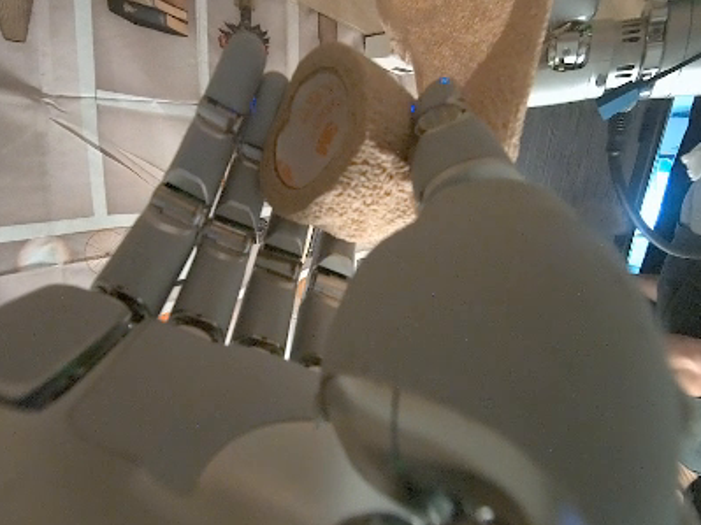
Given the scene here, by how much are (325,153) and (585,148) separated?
6.421ft

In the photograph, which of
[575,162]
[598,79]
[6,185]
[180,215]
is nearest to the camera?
[180,215]

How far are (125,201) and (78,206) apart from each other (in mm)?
65

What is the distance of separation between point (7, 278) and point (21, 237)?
0.047 meters

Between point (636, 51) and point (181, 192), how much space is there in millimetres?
315

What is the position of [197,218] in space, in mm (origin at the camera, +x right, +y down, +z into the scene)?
(-42, -11, 100)

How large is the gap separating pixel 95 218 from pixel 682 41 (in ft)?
1.950

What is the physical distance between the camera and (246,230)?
11.2cm

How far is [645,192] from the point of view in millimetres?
1734

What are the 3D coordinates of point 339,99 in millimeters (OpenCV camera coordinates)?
(-3, -40, 103)

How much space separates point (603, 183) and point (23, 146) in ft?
6.341

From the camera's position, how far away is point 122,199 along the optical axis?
1.684 ft

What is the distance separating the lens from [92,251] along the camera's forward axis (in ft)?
1.596

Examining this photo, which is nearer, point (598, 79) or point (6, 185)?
point (598, 79)

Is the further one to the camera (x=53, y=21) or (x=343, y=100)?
(x=53, y=21)

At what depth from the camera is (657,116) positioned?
1.688 meters

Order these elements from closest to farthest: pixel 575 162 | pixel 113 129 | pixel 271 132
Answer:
pixel 271 132 → pixel 113 129 → pixel 575 162

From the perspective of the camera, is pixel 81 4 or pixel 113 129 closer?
pixel 81 4

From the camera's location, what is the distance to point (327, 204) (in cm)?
10.6

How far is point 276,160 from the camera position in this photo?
0.114 metres

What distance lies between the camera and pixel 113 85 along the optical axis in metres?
0.470

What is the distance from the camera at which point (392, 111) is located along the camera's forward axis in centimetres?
10.2

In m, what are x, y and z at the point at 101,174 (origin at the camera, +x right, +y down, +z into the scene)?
(-0.340, -0.111, 0.484)
